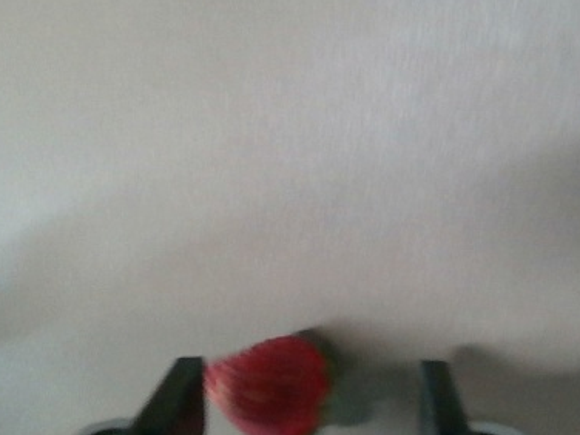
Prompt: The strawberry — left of the gripper or not?
Response: yes

Prompt: Estimate the camera's range to the strawberry. Report lengths in mm. Roughly is fine. Tell me briefly.
Response: It's about 158 millimetres away.

